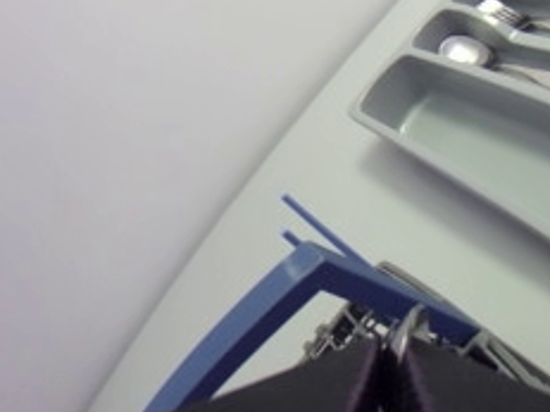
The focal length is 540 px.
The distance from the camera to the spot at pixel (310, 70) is 748 millimeters.
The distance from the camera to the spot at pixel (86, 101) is 671 millimeters.
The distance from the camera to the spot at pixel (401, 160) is 519 millimeters.
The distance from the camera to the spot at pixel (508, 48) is 456 millimeters.
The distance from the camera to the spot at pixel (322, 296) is 505 millimeters.
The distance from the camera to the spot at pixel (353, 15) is 735 millimeters.
